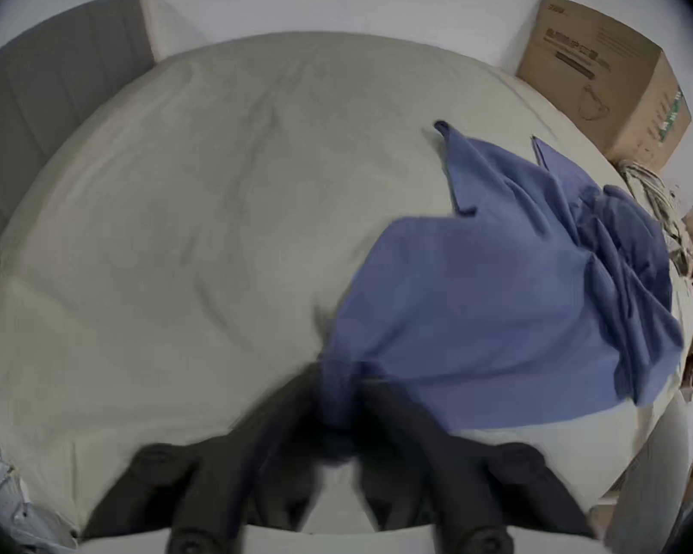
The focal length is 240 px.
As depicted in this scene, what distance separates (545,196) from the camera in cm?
19.1

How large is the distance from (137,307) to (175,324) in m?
0.033

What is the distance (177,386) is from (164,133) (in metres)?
0.269

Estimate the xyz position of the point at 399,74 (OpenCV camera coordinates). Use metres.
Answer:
(0.095, -0.345, 0.317)

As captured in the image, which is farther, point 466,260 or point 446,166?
point 446,166

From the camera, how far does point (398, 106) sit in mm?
244

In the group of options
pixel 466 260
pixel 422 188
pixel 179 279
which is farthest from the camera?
pixel 422 188

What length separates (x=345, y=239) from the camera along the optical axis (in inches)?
5.82

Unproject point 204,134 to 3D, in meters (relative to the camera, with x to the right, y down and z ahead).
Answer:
(-0.143, -0.144, 0.192)

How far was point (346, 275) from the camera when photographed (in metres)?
0.137

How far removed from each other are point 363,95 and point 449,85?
0.220m

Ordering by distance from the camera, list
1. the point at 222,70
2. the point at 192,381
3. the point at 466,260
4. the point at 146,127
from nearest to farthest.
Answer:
the point at 192,381
the point at 466,260
the point at 146,127
the point at 222,70

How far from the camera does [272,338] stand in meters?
0.118

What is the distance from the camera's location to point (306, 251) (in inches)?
5.57

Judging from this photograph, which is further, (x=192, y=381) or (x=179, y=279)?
(x=179, y=279)

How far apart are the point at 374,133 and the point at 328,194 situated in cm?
9.8

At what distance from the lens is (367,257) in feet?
0.471

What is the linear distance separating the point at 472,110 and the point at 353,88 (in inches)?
7.07

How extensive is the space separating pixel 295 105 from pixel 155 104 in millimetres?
257

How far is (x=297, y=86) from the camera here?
255 millimetres

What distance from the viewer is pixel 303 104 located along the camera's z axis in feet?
0.744

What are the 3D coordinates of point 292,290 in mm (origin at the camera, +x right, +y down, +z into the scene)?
(-29, 7, 130)

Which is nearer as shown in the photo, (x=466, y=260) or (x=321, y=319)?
(x=321, y=319)
